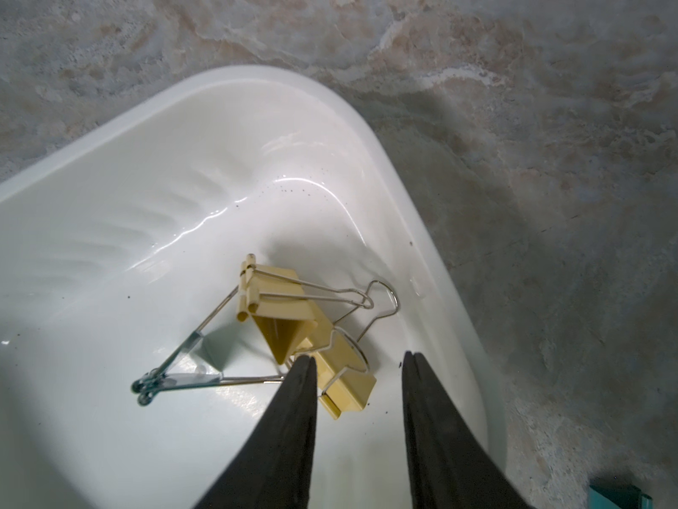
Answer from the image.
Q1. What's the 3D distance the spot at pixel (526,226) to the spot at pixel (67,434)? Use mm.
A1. 255

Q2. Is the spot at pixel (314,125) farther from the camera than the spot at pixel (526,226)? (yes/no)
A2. no

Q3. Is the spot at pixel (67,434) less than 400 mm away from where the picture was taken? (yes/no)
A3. yes

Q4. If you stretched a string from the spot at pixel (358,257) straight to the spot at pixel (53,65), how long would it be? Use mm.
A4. 207

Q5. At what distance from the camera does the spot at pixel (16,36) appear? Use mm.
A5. 180

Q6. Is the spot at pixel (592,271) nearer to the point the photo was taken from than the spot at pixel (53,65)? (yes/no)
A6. yes

